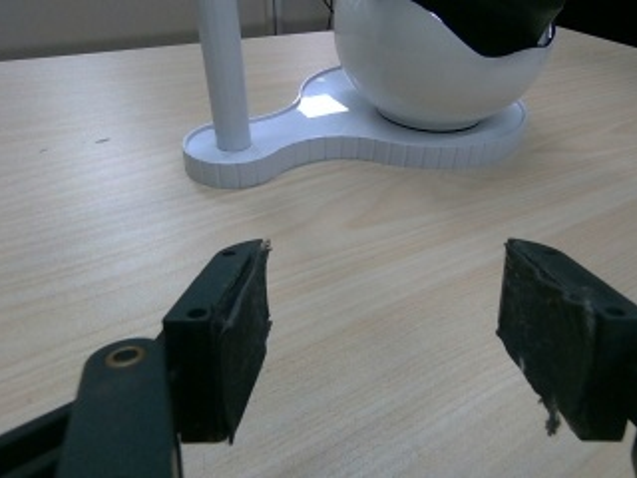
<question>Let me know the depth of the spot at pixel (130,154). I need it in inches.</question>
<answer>11 in.</answer>
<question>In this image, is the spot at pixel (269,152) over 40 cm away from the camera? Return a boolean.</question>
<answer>False</answer>
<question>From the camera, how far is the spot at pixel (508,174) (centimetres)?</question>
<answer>26 cm.</answer>
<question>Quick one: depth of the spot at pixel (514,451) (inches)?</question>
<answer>5 in.</answer>
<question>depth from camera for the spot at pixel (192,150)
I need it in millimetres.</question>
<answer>251 mm.</answer>
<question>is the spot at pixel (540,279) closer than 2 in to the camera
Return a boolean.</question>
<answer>False</answer>
